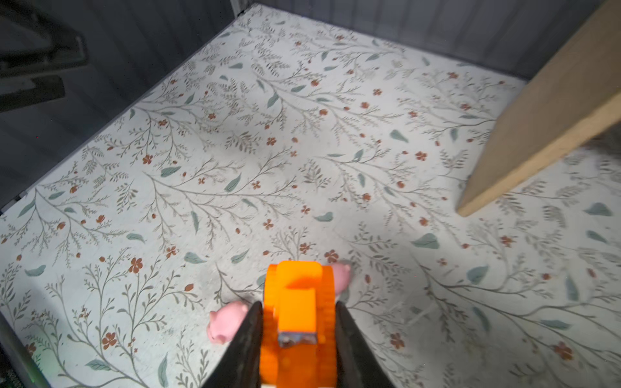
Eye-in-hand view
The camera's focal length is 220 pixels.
1. Of the point at [181, 185] and the orange toy vehicle seen at [299, 295], is the latter farther from the camera?
no
2. Work out how far the point at [309, 275] is from the camera's viewpoint. Report lengths in cm.
8.4 cm
3. Distance between the point at [147, 255] and the point at [181, 185] please
Report lengths in cm.
10.1 cm
